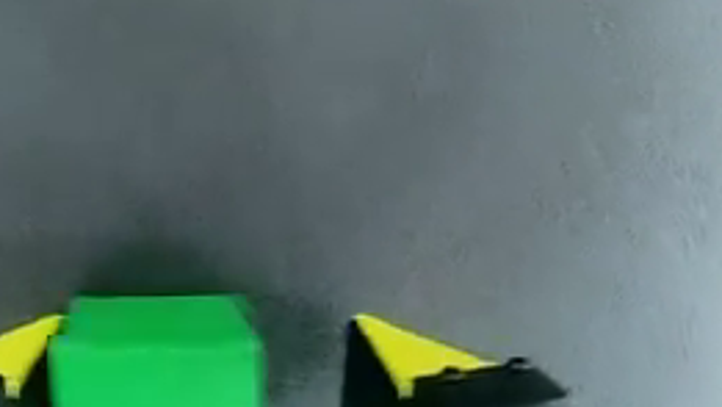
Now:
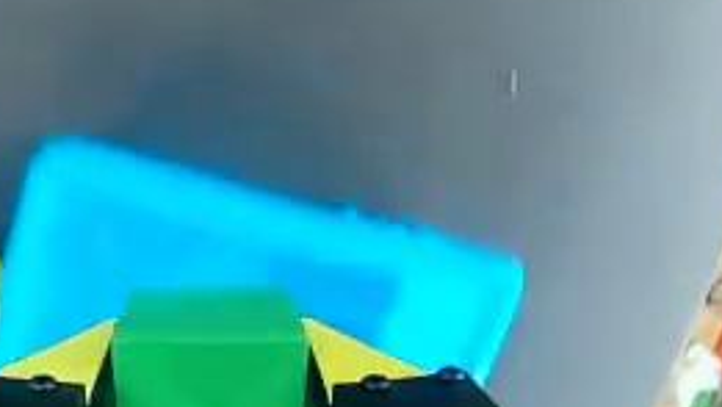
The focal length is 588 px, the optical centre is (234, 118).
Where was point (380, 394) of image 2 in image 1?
on the gripper
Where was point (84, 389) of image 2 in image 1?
on the gripper
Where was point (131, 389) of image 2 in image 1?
moved
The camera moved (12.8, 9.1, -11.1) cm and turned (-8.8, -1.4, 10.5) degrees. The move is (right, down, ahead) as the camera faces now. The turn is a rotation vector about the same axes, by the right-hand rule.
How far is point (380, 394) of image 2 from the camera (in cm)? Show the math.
In image 1: it moves with the camera, so can't triangulate
Depth by eye ~ 9.0 cm
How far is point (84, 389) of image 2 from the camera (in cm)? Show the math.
In image 1: it moves with the camera, so can't triangulate
Depth by eye ~ 9.1 cm
